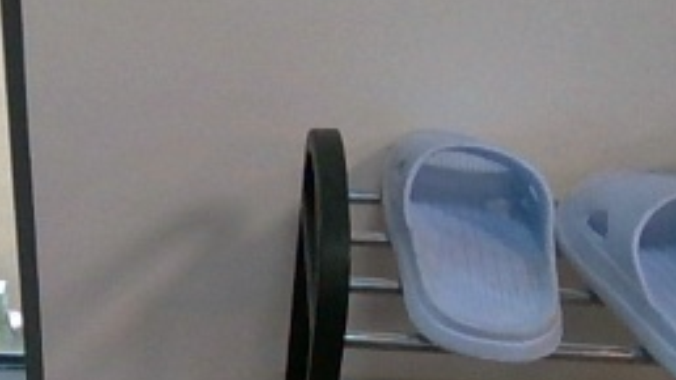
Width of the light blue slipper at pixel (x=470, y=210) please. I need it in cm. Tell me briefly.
8.5 cm or so.
